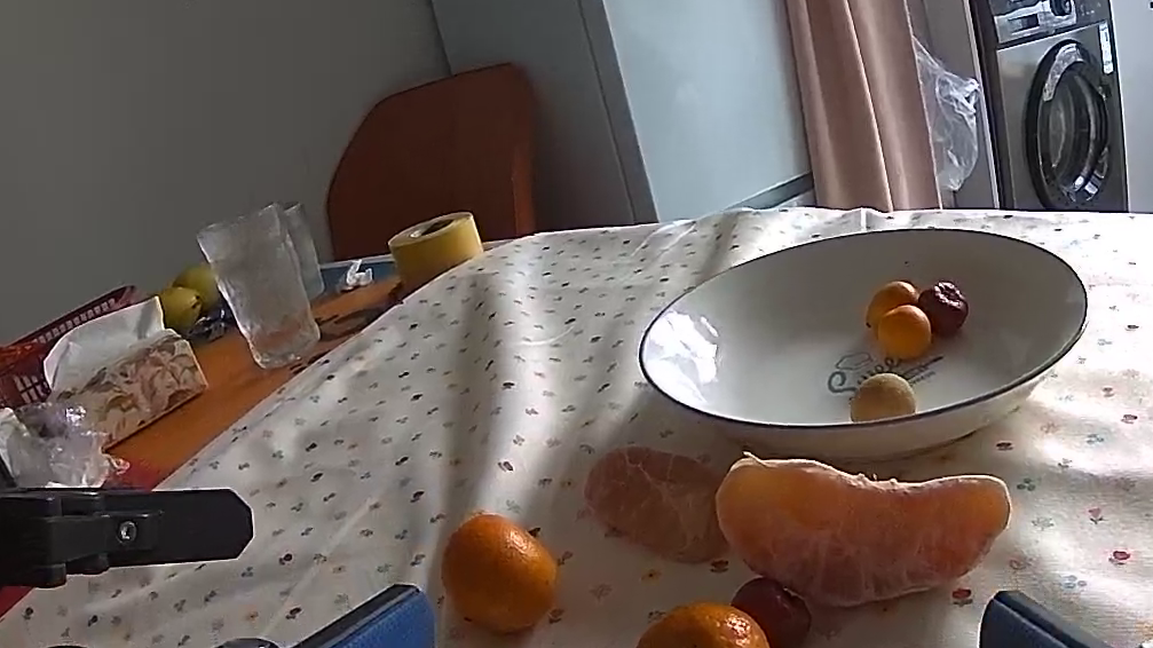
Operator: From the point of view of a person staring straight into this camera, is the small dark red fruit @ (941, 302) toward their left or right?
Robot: left
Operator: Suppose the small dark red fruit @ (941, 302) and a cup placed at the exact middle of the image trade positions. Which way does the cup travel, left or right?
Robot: right
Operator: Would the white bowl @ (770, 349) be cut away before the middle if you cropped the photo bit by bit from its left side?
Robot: no
